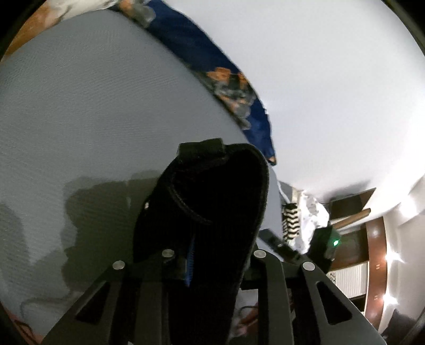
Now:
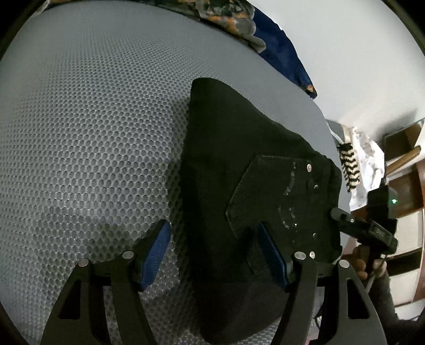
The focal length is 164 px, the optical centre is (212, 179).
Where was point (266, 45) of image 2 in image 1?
[251, 127]
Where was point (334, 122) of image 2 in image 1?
[286, 184]
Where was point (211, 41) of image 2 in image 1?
[216, 122]
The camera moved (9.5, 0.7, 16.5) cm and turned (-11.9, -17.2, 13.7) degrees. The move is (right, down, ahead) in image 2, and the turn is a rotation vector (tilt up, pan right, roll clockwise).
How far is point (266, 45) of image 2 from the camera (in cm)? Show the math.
In image 1: (251, 127)
Lens distortion: too large to triangulate
Depth by eye ≈ 32.5 cm
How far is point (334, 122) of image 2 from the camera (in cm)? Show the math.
In image 1: (286, 184)
Lens distortion: too large to triangulate
Depth by eye ≈ 77.7 cm
